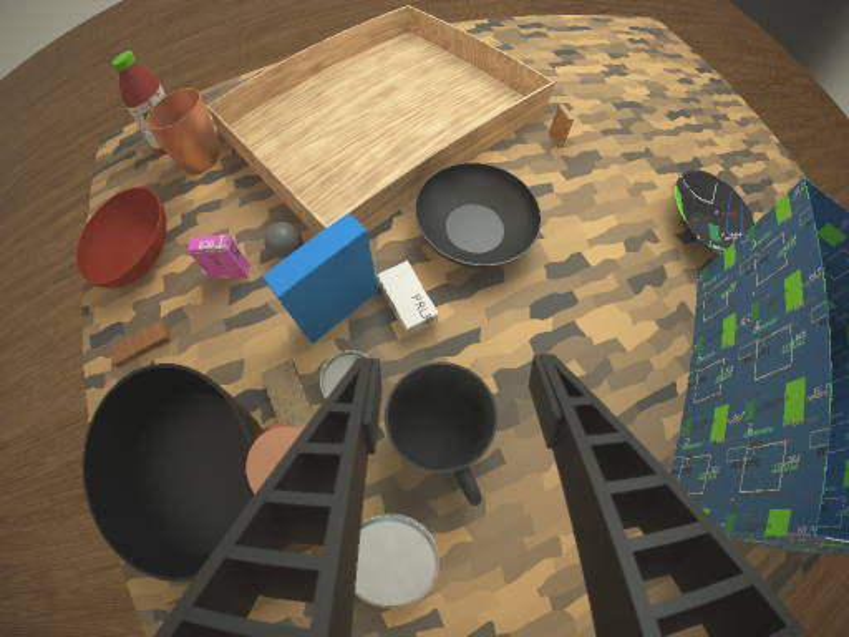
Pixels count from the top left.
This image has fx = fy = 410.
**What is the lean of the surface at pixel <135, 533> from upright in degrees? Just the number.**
8

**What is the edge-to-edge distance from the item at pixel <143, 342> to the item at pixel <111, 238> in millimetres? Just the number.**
61

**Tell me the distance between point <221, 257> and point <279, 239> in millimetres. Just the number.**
65

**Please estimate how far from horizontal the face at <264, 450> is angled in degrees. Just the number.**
0

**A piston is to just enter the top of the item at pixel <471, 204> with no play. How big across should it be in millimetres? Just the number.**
135

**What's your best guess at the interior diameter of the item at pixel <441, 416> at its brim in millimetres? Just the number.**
84

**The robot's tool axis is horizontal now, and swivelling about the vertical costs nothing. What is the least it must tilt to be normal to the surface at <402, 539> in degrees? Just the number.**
90

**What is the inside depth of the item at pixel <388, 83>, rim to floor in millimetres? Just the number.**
54

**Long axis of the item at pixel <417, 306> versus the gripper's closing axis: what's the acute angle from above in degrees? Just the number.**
63

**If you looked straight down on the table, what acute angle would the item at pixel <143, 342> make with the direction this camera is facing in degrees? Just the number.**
61

